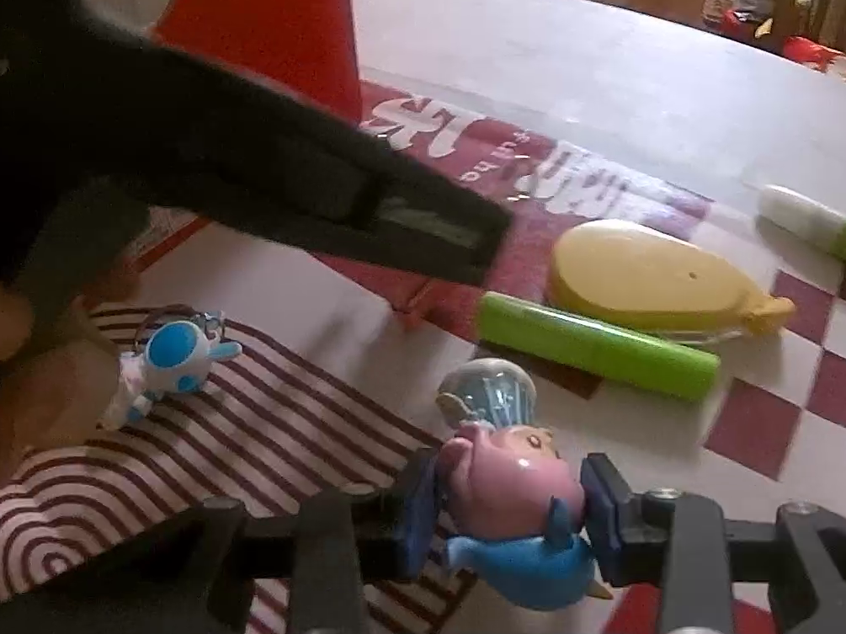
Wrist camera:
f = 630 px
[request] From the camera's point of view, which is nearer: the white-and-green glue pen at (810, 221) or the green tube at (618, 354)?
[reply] the green tube
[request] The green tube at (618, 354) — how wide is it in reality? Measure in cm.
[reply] 1.6 centimeters
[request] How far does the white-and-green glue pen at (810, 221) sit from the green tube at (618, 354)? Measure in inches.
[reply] 4.8 inches
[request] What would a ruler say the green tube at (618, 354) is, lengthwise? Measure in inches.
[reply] 3.1 inches
